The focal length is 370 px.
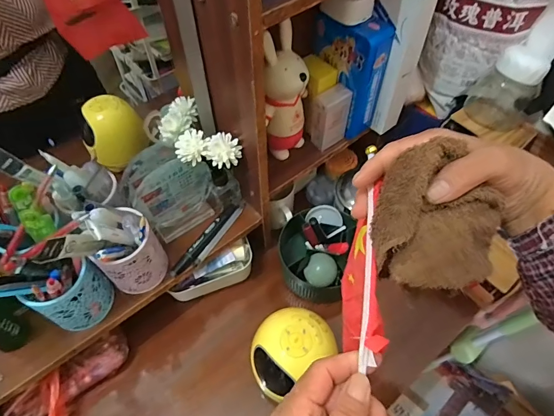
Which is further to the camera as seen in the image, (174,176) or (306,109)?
(306,109)

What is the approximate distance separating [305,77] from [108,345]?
0.50 metres

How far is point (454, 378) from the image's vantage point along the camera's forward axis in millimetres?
1005

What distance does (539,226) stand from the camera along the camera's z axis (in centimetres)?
27.9

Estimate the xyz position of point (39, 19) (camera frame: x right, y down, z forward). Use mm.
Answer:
(-452, -359, 710)

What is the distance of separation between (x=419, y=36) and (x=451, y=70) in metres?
0.12

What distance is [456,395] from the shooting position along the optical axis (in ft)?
3.19

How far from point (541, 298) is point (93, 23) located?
0.74 m

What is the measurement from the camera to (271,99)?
52.1 centimetres

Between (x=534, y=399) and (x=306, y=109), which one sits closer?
(x=306, y=109)

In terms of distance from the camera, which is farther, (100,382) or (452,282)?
(100,382)

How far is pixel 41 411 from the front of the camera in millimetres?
527

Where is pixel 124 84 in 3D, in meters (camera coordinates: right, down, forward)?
(-0.645, -0.523, 1.577)

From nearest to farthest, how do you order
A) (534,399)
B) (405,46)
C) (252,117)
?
(252,117) → (405,46) → (534,399)

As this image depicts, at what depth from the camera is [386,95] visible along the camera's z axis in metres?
0.58

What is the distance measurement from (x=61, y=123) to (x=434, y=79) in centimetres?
88.6

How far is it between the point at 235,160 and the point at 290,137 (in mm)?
121

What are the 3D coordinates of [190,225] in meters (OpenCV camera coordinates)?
(-0.141, 0.029, 0.606)

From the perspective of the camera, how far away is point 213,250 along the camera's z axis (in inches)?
22.75

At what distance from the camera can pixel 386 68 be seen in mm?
550

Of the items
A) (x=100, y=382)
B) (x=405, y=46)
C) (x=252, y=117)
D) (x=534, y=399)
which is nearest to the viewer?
(x=252, y=117)

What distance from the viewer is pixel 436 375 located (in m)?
1.03

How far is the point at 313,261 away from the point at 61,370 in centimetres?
39.6
